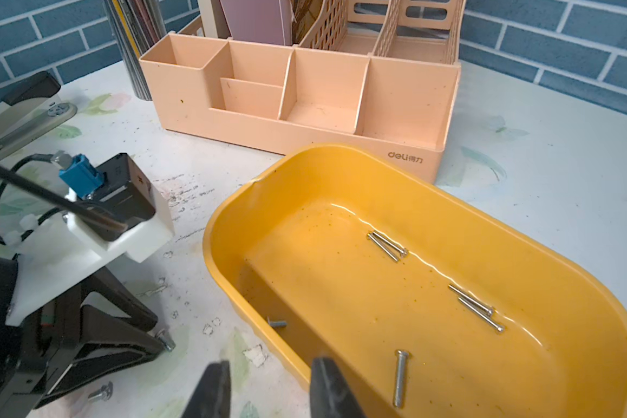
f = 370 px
teleop check: sideways distance from claw to the screw located at (402, 353)? Roughly is fine. 10 centimetres to the right
in gripper frame, up/down to the shallow yellow-orange plastic storage tub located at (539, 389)? Roughly is fine. 14 centimetres down
Forward gap along the gripper's pointing direction between gripper tips and the shallow yellow-orange plastic storage tub? Roughly is fine. 9 centimetres
Relative to my gripper, is the shallow yellow-orange plastic storage tub on the left or the right? right
